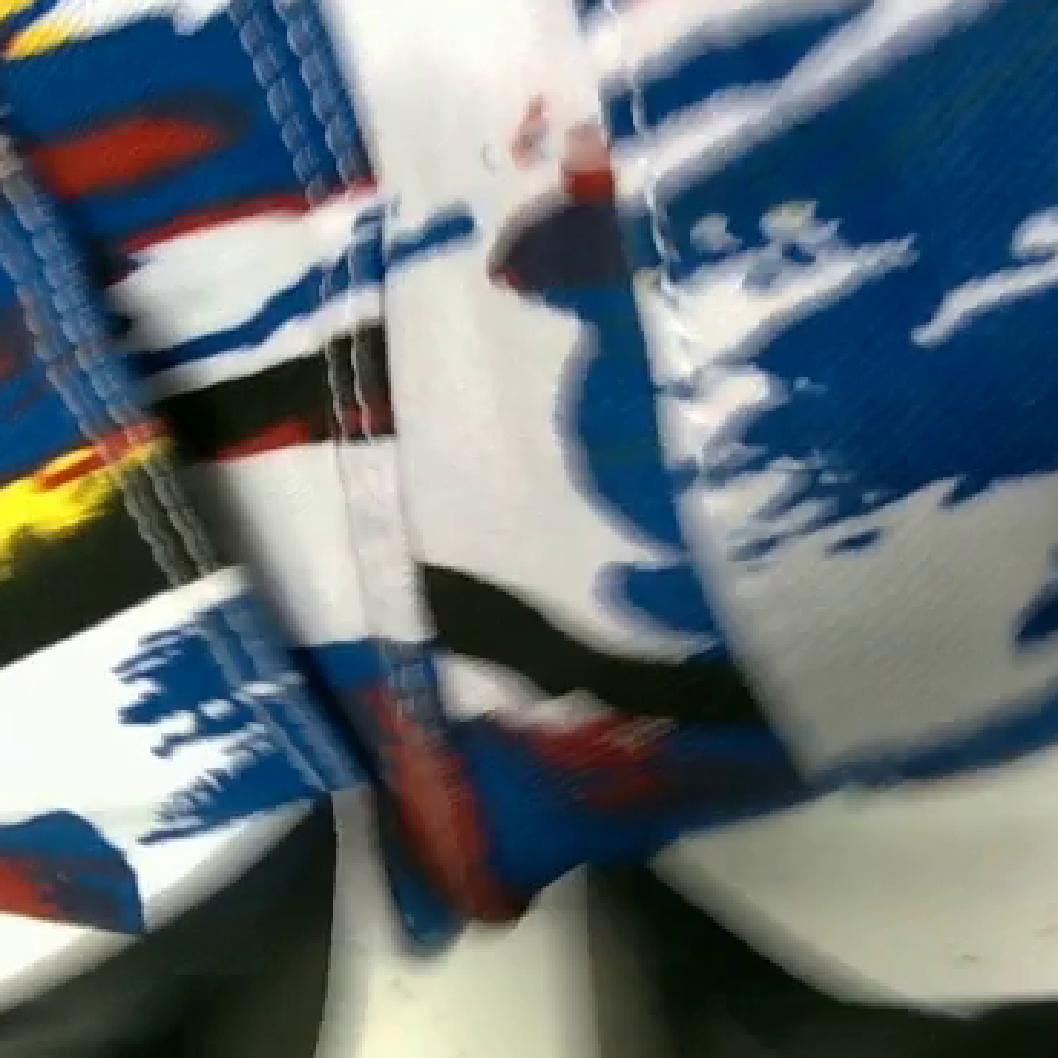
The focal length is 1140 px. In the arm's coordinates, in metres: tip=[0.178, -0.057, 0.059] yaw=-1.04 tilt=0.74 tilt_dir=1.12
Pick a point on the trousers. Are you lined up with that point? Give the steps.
Trousers: pixel (441, 395)
Spot straight below the gripper: (460, 807)
Gap right in the image: about 0.001 m
Gap up in the image: about 0.054 m
Image right, in the arm's axes = (cos(yaw), sin(yaw)) = (cos(-1.04), sin(-1.04)) = (0.506, -0.862)
Image up, in the arm's axes = (-sin(yaw), cos(yaw)) = (0.862, 0.506)
Move = gap right * image right + gap up * image up = 0.001 * (0.506, -0.862) + 0.054 * (0.862, 0.506) = (0.047, 0.026) m
New position = tip + move = (0.178, -0.057) + (0.047, 0.026) = (0.225, -0.031) m
Distance to move = sqrt(0.047^2 + 0.026^2) = 0.054 m
Lined up (within 0.02 m)? 0.054 >= 0.02, so no
